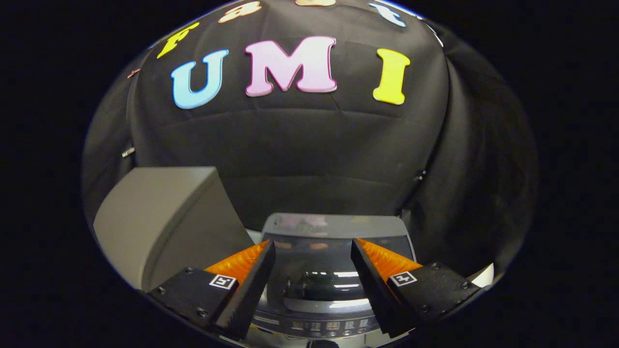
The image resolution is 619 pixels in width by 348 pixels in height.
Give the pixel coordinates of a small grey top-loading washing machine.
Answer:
(333, 226)

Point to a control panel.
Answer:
(329, 326)

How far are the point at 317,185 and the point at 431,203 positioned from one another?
54.2cm

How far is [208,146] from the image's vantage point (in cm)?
51.6

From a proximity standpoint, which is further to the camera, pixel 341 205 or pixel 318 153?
pixel 341 205

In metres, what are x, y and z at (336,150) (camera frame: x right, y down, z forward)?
(0.083, -0.109, 0.557)

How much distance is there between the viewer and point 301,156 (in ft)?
1.855

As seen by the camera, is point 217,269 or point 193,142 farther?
point 193,142

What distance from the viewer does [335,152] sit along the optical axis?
22.10 inches

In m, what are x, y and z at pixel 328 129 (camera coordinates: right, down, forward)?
(0.050, -0.185, 0.513)

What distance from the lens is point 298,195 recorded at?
66.9 centimetres

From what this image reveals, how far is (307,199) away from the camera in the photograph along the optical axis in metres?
0.682

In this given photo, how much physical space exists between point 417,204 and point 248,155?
0.816 meters

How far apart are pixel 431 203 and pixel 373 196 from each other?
29.7 cm

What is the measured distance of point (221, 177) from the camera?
60.1 centimetres

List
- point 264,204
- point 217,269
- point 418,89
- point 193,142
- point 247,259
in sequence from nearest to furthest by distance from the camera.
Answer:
point 217,269, point 247,259, point 418,89, point 193,142, point 264,204

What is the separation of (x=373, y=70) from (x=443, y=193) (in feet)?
2.060

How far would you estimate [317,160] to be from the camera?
0.575m

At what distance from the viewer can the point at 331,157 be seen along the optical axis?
571 mm

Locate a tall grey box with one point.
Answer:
(159, 217)

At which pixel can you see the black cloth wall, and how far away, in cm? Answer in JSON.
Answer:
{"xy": [314, 159], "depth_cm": 57.4}
